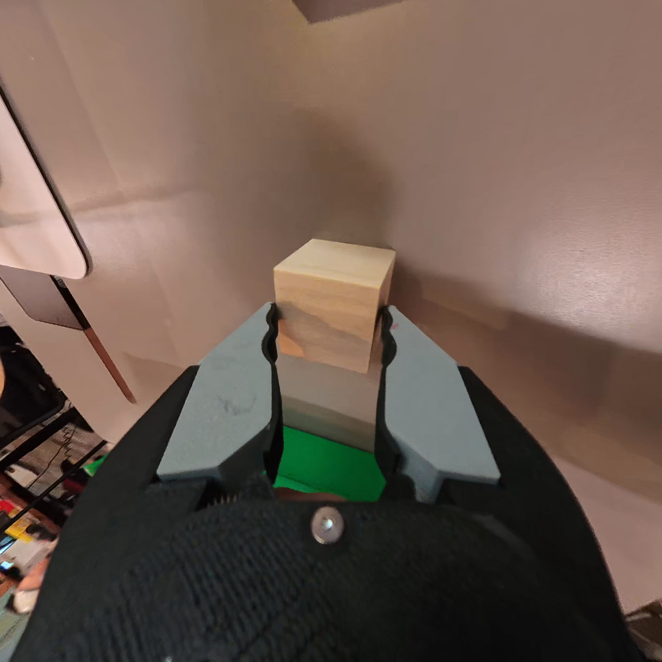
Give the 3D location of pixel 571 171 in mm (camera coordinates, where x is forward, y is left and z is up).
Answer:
(115, -100, 66)

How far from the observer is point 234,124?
14.8 centimetres

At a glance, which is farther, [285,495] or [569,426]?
[569,426]

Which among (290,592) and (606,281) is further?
(606,281)

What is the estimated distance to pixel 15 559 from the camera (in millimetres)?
2071

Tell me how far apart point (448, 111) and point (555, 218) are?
6.7cm

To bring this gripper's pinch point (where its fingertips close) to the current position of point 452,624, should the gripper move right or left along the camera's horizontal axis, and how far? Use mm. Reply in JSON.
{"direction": "right", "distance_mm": 18}

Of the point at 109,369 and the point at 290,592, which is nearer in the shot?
the point at 290,592

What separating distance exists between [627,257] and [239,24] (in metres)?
0.203

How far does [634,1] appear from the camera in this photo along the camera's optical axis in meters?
0.089

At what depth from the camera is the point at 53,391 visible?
1.607m

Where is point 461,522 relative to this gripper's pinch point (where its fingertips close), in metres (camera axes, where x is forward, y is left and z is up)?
(-0.102, -0.024, -0.049)

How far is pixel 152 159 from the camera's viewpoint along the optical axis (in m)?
0.174

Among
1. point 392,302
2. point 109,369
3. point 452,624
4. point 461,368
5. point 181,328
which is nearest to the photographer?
point 452,624

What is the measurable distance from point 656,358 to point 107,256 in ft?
1.243

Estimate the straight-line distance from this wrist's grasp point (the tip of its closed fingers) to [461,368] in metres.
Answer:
0.080

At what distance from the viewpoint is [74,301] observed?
306 millimetres

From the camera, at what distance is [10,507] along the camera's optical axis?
1.815m

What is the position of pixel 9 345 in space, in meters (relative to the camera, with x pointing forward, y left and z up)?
(1.386, 1.606, -0.075)

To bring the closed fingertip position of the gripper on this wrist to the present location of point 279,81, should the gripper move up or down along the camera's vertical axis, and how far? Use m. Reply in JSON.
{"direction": "up", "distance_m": 0.103}

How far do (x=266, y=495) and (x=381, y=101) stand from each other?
155mm

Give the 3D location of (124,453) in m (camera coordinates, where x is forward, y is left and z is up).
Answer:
(0.065, 0.048, -0.029)

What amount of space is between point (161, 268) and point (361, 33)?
20.0 centimetres

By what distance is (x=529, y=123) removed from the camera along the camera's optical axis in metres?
0.112

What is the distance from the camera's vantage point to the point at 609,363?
15.1 centimetres

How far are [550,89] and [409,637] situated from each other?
6.52 inches

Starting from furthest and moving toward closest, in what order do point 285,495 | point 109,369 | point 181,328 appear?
point 109,369 → point 181,328 → point 285,495
